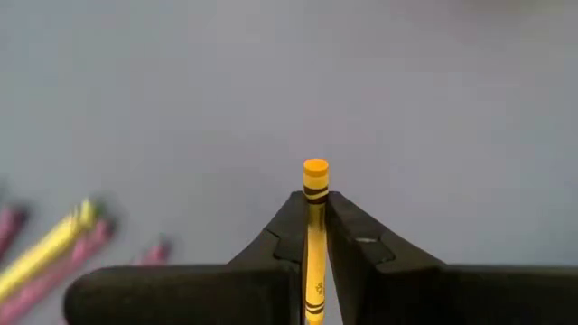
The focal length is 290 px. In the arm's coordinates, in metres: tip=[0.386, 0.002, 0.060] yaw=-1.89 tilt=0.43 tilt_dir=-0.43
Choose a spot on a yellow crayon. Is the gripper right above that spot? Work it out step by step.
Yellow crayon: pixel (314, 195)
Where the gripper would land: (300, 200)
Gap right in the picture ≈ -0.002 m
Gap up in the picture ≈ 0.007 m
Picture right, in the arm's axes = (cos(yaw), sin(yaw)) = (cos(-1.89), sin(-1.89)) = (-0.314, -0.949)
Picture up, in the arm's axes = (-sin(yaw), cos(yaw)) = (0.949, -0.314)
Move = gap right · picture right + gap up · picture up = -0.002 · (-0.314, -0.949) + 0.007 · (0.949, -0.314) = (0.007, 0.000) m
Target = tip + move = (0.386, 0.002) + (0.007, 0.000) = (0.393, 0.002) m
Length of the move = √(0.007² + 0.000²) = 0.007 m
Lined up (within 0.02 m)? 0.007 < 0.02, so yes
